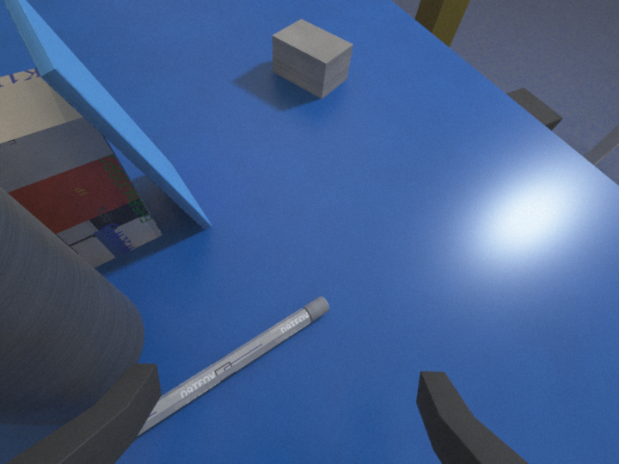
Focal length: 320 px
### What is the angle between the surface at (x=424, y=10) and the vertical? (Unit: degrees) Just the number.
0

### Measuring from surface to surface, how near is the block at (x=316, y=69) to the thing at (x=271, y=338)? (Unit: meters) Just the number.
0.185

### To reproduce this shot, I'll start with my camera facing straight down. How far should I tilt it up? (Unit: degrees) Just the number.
32

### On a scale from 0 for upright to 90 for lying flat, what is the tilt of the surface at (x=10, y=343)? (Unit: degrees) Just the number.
0

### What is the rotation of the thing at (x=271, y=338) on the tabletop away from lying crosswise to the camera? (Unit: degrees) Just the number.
34

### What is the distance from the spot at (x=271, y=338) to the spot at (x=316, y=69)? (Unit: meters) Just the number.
0.218

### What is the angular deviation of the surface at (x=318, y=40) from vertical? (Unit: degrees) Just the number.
90

